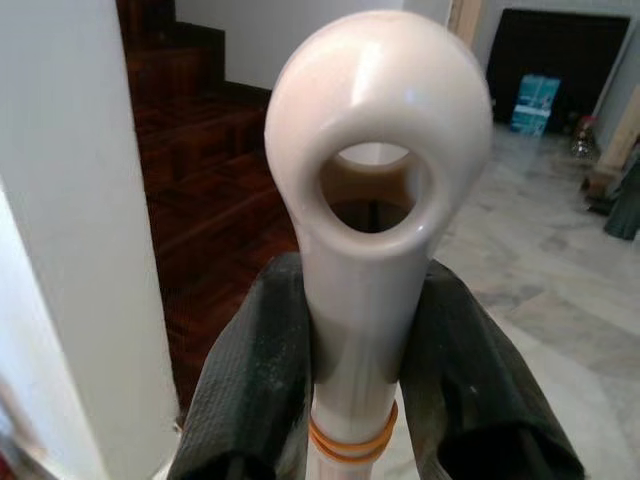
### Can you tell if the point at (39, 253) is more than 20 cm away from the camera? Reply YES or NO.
YES.

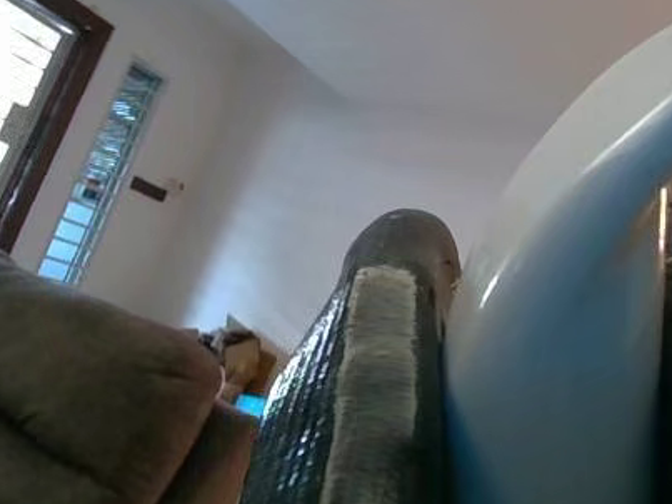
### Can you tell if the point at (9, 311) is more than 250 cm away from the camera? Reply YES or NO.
NO.

